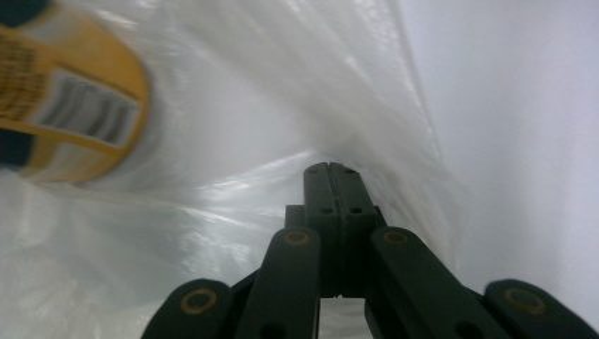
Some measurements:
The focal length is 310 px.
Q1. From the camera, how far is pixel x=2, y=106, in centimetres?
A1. Approximately 8.5 centimetres.

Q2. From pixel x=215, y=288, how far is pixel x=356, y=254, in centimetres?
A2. My estimate is 3.7 centimetres.

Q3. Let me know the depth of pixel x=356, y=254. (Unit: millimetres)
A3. 78 millimetres from the camera.

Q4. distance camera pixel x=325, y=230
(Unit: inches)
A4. That's 3.1 inches.

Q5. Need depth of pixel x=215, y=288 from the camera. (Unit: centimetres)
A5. 5.9 centimetres.

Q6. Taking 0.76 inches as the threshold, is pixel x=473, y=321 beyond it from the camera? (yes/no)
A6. yes

